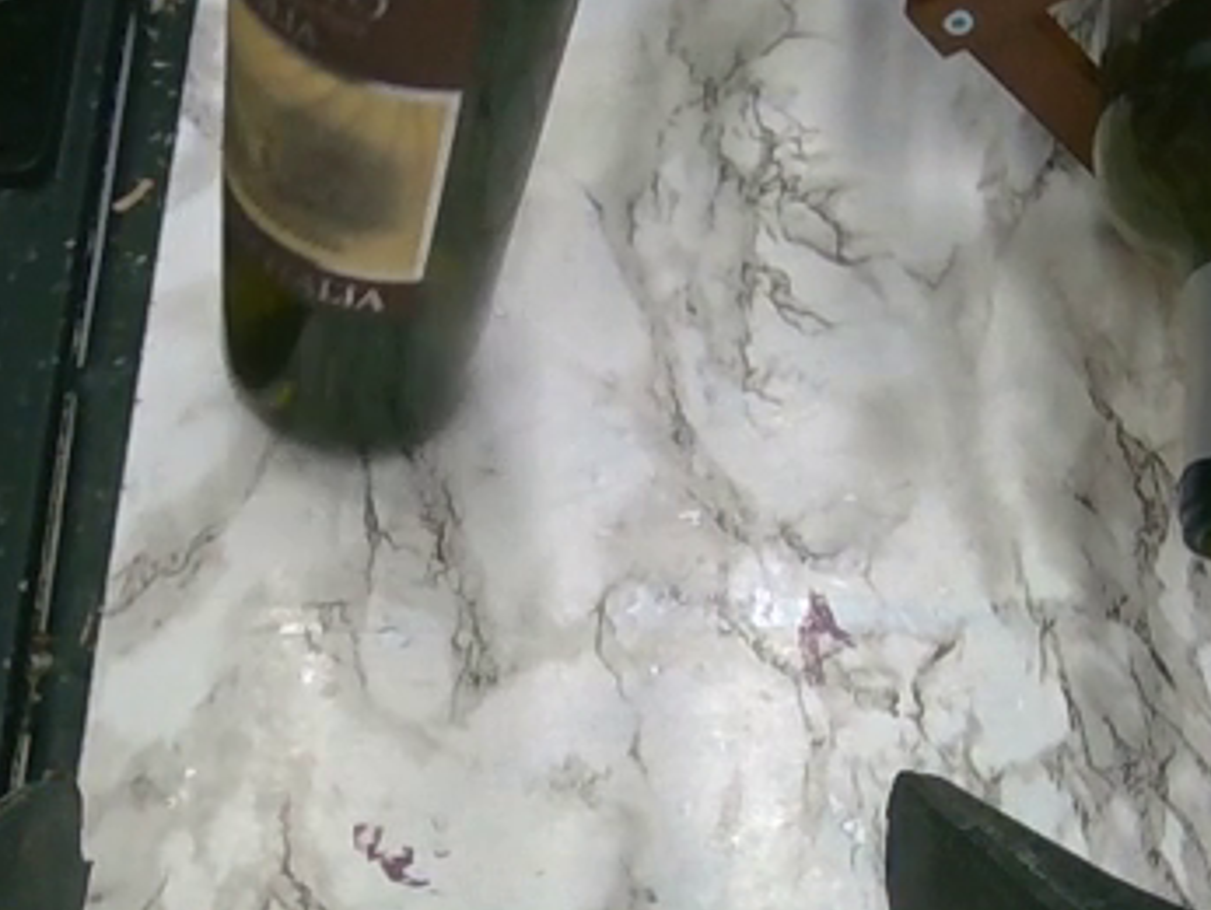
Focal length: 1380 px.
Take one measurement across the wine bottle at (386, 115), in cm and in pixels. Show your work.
Physical span ≈ 6.8 cm
Edges: (229, 110), (541, 120)
Apparent span = √((541 − 229)² + (120 − 110)²) = 312 px
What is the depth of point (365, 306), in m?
0.34
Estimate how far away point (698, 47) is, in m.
0.47
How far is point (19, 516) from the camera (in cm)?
42.1
